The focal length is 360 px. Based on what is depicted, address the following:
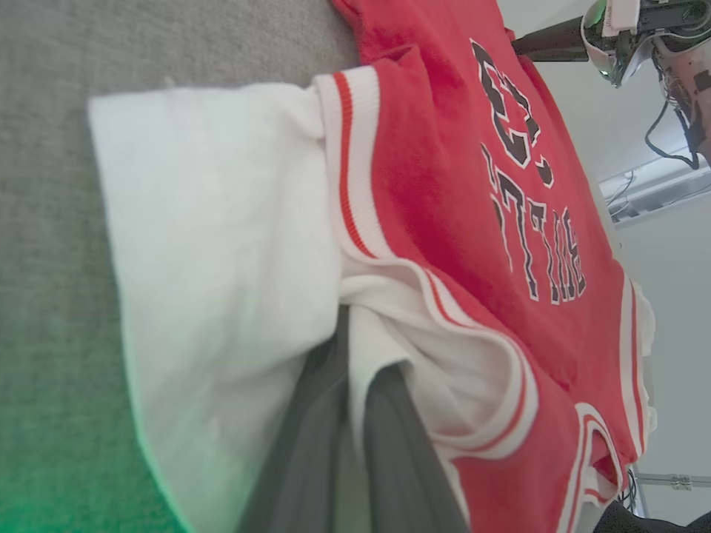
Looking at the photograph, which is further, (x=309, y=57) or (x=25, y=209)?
(x=309, y=57)

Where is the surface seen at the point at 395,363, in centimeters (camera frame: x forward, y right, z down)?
(8.1, 0.9, 2.2)

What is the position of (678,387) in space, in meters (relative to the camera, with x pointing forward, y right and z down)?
(1.105, 1.032, 0.386)

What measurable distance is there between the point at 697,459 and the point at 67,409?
5.248ft

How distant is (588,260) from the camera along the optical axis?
27.8 cm

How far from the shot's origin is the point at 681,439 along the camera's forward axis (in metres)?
1.08

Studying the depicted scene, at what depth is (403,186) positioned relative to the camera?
103 millimetres

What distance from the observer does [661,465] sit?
110.1 cm

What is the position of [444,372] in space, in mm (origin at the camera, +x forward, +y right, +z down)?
(88, 22, 26)

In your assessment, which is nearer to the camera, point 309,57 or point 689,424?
point 309,57

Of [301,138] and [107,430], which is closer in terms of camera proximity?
[107,430]

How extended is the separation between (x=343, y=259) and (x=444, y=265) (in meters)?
0.04

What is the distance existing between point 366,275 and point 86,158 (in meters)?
0.06

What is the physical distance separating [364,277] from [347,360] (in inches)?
0.92

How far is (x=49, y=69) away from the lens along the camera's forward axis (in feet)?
0.21

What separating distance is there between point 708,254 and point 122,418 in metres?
1.52

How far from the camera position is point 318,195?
3.47 inches

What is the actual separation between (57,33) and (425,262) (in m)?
0.09

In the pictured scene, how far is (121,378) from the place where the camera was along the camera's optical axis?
62 millimetres

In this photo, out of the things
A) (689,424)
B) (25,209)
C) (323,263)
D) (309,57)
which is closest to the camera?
(25,209)

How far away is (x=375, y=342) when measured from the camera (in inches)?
3.27

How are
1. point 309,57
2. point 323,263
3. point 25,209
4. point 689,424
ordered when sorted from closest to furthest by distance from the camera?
point 25,209, point 323,263, point 309,57, point 689,424

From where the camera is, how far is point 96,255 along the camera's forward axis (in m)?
0.06
